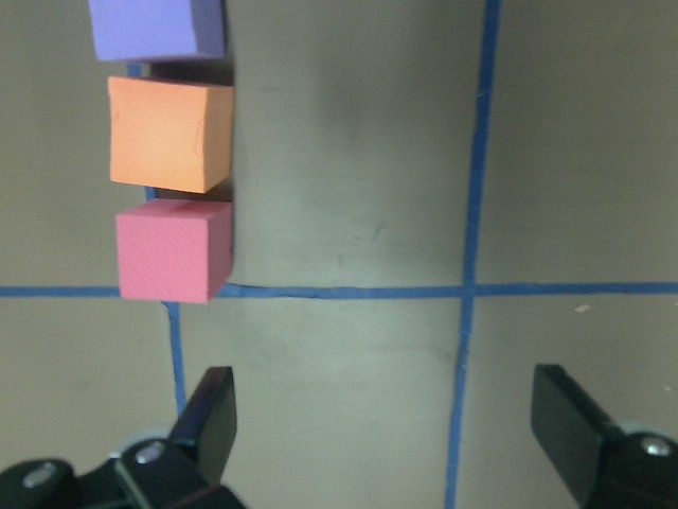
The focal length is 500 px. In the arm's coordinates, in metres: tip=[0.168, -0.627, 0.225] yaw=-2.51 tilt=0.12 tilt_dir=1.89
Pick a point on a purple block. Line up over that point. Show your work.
Purple block: at (135, 31)
Going straight down, the gripper lands at: (380, 212)
Offset right in the picture ≈ -0.137 m
Offset up in the picture ≈ 0.120 m
Picture right, in the arm's axes = (cos(yaw), sin(yaw)) = (cos(-2.51), sin(-2.51)) = (-0.807, -0.590)
Picture up, in the arm's axes = (-sin(yaw), cos(yaw)) = (0.590, -0.807)
Move = offset right * picture right + offset up * picture up = -0.137 * (-0.807, -0.590) + 0.120 * (0.590, -0.807) = (0.181, -0.016) m
Goal = tip + move = (0.168, -0.627) + (0.181, -0.016) = (0.349, -0.643) m
Distance to move = sqrt(0.181^2 + (-0.016)^2) = 0.182 m
Lined up before moving (within 0.02 m)? 0.182 >= 0.02, so no
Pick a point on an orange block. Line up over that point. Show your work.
Orange block: at (171, 127)
Going straight down, the gripper lands at: (380, 212)
Offset right in the picture ≈ -0.126 m
Offset up in the picture ≈ 0.066 m
Picture right, in the arm's axes = (cos(yaw), sin(yaw)) = (cos(-2.51), sin(-2.51)) = (-0.807, -0.590)
Picture up, in the arm's axes = (-sin(yaw), cos(yaw)) = (0.590, -0.807)
Move = offset right * picture right + offset up * picture up = -0.126 * (-0.807, -0.590) + 0.066 * (0.590, -0.807) = (0.141, 0.021) m
Goal = tip + move = (0.168, -0.627) + (0.141, 0.021) = (0.309, -0.606) m
Distance to move = sqrt(0.141^2 + 0.021^2) = 0.143 m
Lined up before moving (within 0.02 m)? 0.143 >= 0.02, so no
